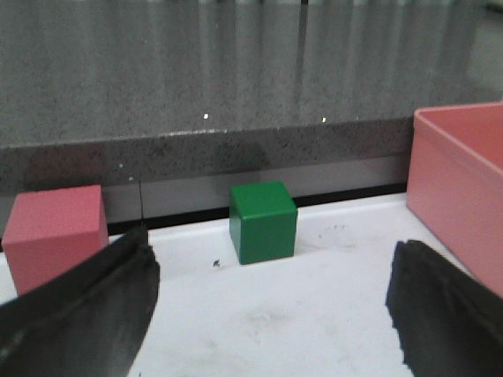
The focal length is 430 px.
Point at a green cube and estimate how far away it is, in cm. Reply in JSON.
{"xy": [263, 213], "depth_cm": 35.1}
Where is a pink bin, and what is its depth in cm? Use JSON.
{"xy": [487, 179], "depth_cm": 33.2}
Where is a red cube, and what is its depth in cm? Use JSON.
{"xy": [56, 228], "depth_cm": 30.2}
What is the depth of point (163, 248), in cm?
37.9
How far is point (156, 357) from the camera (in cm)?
28.8
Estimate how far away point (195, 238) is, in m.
0.394
